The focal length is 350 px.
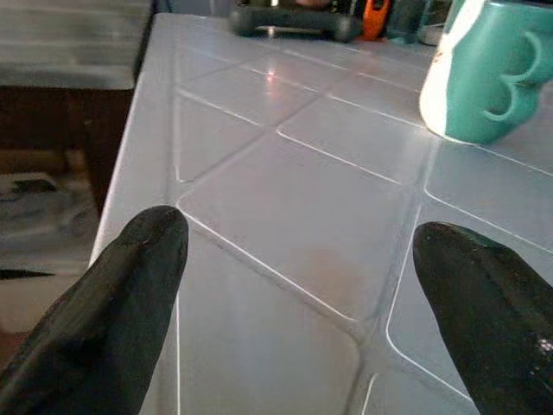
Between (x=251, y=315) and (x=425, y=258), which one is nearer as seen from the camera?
(x=425, y=258)

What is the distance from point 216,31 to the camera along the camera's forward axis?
0.405m

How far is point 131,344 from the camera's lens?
0.064m

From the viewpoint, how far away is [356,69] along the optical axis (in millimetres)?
360

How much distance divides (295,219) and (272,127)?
9.1 cm

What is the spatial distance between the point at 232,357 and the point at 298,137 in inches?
6.08

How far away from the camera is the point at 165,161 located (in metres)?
0.195

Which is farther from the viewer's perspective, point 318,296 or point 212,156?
point 212,156

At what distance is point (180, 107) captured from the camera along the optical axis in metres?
0.245

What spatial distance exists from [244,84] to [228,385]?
241 millimetres

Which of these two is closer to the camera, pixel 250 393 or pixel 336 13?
pixel 250 393

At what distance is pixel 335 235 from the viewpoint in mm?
163

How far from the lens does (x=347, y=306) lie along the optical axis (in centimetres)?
13.4

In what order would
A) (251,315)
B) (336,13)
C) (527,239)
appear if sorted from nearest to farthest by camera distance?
(251,315), (527,239), (336,13)

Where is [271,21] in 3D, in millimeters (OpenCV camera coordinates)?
(-11, -243, 454)

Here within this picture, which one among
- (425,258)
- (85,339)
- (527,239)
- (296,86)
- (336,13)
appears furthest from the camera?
(336,13)

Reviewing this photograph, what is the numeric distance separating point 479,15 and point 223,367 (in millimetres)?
248

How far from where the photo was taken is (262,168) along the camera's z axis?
0.200 metres

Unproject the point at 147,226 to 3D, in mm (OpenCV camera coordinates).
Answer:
(-31, 5, 83)

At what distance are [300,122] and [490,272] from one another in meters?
0.194

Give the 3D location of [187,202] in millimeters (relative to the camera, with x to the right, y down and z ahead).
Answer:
(-45, -2, 170)

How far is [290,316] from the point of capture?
5.02 inches
